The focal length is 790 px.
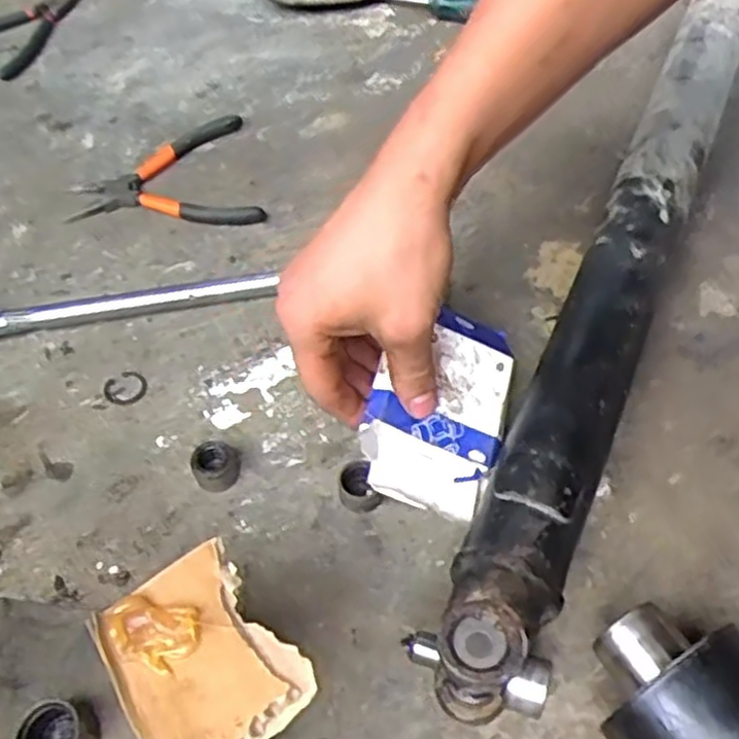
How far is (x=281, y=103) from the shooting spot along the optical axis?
0.622 meters

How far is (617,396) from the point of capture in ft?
1.334

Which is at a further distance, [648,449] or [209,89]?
[209,89]

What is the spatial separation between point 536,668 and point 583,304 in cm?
19.4

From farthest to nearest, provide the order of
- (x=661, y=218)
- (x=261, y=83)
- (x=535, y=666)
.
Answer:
(x=261, y=83), (x=661, y=218), (x=535, y=666)

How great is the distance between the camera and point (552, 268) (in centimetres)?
52.2

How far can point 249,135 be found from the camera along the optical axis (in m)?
0.603

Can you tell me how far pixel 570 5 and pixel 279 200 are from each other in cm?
28.5

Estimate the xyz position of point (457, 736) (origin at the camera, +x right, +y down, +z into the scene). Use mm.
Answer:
(40, 167, 360)

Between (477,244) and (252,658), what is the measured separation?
0.334m

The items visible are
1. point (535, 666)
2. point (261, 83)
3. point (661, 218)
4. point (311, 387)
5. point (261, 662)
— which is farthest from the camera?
point (261, 83)

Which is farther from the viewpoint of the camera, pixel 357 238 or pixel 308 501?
pixel 308 501

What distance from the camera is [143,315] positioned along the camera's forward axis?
1.660 ft

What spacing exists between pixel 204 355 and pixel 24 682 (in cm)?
23.7

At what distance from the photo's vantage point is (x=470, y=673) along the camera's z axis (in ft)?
1.016

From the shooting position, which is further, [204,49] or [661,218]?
[204,49]

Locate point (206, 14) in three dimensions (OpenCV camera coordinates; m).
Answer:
(-0.139, -0.303, 0.675)

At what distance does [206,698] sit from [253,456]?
0.184 m

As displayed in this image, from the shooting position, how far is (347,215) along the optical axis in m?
0.358

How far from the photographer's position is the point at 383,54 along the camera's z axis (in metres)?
0.637

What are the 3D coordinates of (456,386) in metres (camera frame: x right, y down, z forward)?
(0.046, 0.009, 0.420)

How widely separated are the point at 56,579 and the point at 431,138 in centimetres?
28.5

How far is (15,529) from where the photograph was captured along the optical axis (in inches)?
16.49
